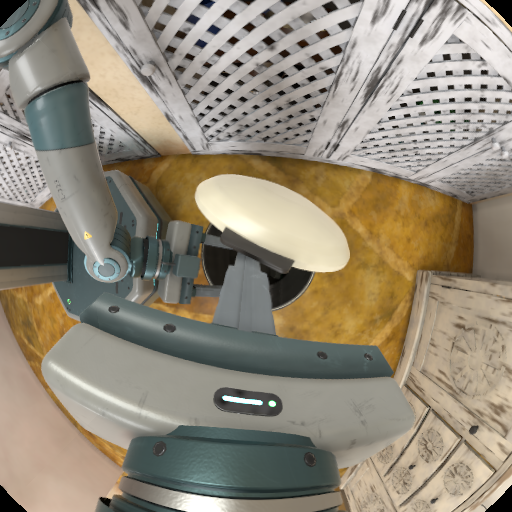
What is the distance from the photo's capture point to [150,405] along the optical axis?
0.121 feet

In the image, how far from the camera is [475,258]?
70.6 cm

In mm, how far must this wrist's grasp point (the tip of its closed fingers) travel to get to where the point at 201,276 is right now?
610

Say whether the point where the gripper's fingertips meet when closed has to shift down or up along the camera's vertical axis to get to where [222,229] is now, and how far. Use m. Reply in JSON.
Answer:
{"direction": "up", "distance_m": 0.034}

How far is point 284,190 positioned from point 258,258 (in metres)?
0.157

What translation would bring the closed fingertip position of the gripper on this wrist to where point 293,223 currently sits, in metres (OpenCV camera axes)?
(0.051, -0.042, 0.014)

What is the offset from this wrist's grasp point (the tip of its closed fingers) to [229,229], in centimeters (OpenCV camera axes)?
(-1.7, -3.3, -0.5)

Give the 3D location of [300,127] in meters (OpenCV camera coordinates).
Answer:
(0.137, -0.395, 0.541)

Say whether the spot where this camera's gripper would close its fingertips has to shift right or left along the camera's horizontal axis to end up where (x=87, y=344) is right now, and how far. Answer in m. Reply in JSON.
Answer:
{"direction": "left", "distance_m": 0.042}

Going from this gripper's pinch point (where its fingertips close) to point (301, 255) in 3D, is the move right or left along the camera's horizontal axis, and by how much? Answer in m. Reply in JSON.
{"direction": "right", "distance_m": 0.056}

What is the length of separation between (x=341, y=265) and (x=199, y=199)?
0.621ft

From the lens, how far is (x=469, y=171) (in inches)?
17.84

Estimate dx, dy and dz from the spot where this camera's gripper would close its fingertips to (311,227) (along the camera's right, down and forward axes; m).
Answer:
(0.074, -0.040, 0.025)

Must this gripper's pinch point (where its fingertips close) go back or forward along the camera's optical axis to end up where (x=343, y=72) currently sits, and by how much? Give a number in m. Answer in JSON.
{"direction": "forward", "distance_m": 0.075}

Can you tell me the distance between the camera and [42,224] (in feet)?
1.275

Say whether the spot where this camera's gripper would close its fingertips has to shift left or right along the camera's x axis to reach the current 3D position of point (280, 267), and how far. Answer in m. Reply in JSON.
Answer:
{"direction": "right", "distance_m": 0.031}

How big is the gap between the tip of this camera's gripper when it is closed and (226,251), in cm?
49.5

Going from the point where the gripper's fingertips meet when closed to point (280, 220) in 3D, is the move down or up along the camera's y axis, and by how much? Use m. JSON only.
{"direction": "up", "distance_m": 0.044}

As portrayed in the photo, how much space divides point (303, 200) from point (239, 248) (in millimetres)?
160

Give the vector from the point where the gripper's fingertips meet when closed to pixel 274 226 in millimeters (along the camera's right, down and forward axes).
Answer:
(28, -36, -1)
